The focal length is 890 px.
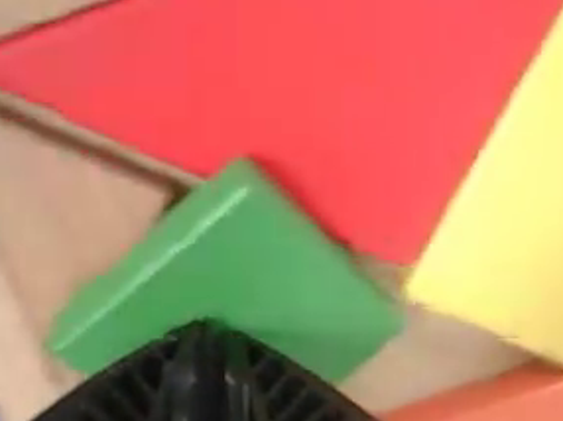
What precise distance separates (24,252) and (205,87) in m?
0.035

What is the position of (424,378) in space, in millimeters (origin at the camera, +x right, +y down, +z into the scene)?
(23, 27, 144)

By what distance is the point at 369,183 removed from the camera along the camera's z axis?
127 mm

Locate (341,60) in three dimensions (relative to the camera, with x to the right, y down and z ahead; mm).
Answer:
(8, -21, 121)

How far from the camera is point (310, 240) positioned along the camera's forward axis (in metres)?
0.124

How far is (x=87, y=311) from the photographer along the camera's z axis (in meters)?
0.125

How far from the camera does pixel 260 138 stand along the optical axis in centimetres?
12.3

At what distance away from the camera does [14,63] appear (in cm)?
11.7

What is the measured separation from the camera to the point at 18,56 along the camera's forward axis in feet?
0.382

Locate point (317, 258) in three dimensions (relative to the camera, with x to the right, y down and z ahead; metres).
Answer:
(0.005, 0.007, 0.125)

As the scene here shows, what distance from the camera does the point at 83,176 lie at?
4.84 inches

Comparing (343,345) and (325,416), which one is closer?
(325,416)

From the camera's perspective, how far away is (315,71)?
121 mm

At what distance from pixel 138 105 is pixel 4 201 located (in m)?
0.023

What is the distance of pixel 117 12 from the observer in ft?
0.381

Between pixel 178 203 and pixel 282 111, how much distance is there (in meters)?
0.020

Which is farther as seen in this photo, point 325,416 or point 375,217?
point 375,217

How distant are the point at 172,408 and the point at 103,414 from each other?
0.034 ft

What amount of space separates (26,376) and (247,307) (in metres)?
0.035
